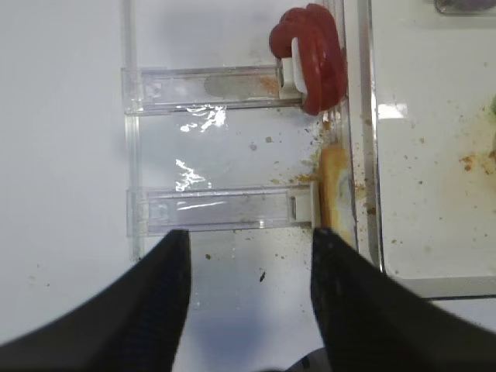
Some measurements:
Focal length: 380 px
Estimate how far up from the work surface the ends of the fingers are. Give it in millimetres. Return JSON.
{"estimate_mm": 197}
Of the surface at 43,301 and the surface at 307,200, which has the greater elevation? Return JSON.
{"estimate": "surface at 307,200"}
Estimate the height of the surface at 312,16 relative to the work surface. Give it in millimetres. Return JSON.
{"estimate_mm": 54}
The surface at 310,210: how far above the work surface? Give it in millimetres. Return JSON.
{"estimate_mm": 46}
